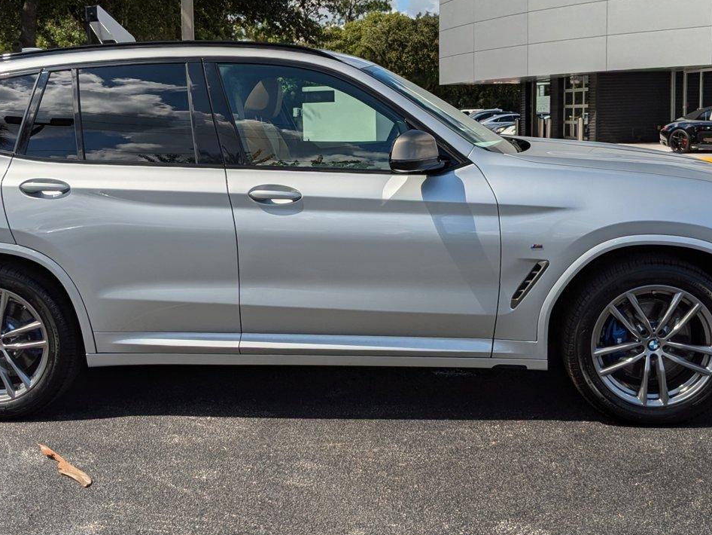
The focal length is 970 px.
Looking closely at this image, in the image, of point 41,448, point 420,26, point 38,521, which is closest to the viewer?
point 38,521

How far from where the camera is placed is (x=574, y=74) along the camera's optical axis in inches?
1576

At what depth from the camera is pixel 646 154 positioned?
4993 millimetres

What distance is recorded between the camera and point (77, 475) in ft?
12.8

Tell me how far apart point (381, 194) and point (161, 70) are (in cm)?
122

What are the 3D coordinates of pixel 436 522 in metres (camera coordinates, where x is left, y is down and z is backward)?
(-0.28, 0.89, -3.47)

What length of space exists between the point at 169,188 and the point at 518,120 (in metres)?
44.3

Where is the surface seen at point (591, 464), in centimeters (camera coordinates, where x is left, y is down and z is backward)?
(-95, 79, -398)

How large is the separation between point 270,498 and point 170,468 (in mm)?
539

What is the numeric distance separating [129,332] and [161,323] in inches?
6.2

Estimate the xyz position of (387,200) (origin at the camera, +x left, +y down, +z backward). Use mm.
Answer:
(-138, -298, -4266)

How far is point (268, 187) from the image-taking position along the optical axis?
4.31m

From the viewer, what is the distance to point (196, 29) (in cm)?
2619

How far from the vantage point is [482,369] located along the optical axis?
500 cm

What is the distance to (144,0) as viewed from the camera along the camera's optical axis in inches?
886

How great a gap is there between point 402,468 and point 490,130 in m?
2.02

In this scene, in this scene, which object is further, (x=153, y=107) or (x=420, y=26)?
(x=420, y=26)

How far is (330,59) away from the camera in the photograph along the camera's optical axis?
14.7 feet

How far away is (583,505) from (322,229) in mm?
1580

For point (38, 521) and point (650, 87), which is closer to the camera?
point (38, 521)

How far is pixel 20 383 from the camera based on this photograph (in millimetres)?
4606

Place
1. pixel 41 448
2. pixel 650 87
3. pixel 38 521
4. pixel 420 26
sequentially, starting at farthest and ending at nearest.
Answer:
1. pixel 420 26
2. pixel 650 87
3. pixel 41 448
4. pixel 38 521

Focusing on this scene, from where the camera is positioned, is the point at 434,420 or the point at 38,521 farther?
the point at 434,420
